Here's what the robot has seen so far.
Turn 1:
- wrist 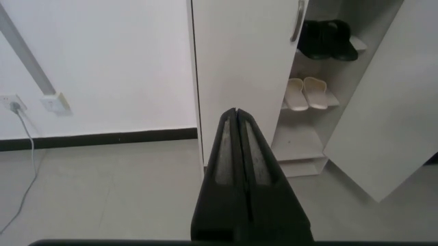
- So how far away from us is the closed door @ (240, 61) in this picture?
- 47.5 centimetres
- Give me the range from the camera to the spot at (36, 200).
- 78.9 centimetres
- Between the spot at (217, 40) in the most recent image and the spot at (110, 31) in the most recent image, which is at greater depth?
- the spot at (110, 31) in the most recent image
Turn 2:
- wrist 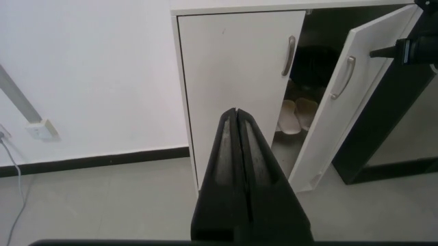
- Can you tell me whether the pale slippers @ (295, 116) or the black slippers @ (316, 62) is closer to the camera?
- the black slippers
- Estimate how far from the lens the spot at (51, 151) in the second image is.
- 84.3 centimetres
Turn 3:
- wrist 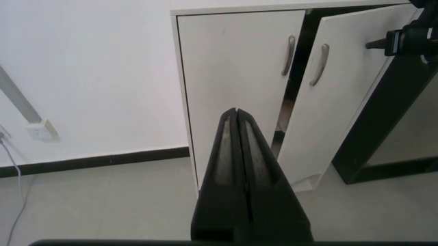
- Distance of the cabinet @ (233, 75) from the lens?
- 43.1 centimetres
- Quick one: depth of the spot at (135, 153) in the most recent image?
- 89.9 centimetres
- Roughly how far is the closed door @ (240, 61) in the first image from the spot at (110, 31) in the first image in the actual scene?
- 42.1 centimetres
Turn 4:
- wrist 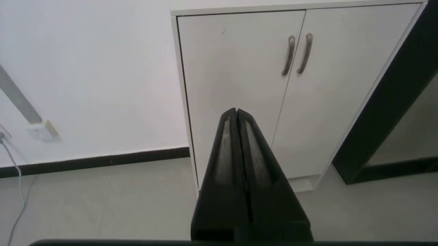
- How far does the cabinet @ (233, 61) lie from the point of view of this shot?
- 40.8 centimetres
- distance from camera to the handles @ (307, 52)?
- 41.9 centimetres
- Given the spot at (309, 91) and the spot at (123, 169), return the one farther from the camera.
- the spot at (123, 169)
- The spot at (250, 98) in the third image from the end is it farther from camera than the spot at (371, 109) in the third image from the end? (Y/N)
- N
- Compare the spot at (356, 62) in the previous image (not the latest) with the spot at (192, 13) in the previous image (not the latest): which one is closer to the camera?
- the spot at (192, 13) in the previous image (not the latest)
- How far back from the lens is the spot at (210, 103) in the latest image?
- 46.7 centimetres
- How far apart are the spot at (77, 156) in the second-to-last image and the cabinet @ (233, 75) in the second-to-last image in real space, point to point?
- 76.4 centimetres
